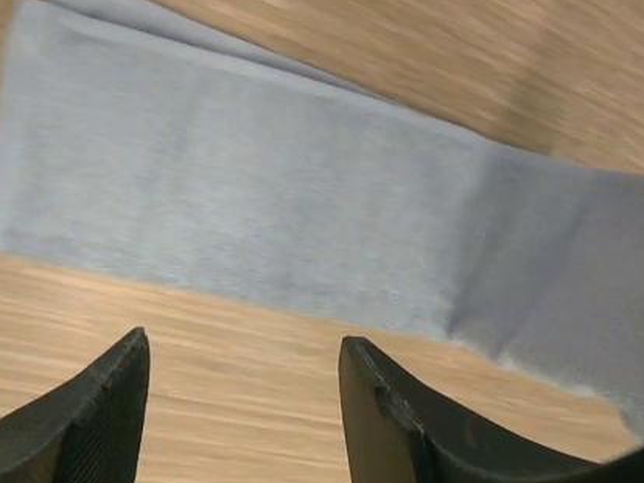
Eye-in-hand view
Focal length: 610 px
1. Which is closer to the camera if you compare point (14, 89) and point (77, 482)? Answer in a sentence.
Point (77, 482) is closer to the camera.
2. How much distance separates the camera from point (33, 158)? Answer in a sentence.
It's about 280 millimetres away.
3. Now determine: point (148, 66) or point (469, 387), which is farther from the camera? Tell me briefly.
Farther: point (469, 387)
4. Report the depth value at point (137, 222). Tell me briefly.
Around 305 millimetres.
5. Find the distance between point (176, 178) and the camera. Tell me briefly.
About 301 millimetres.
6. Between point (77, 482) and point (14, 89), how far is it? Answer in a sentence.
I'd say 236 millimetres.
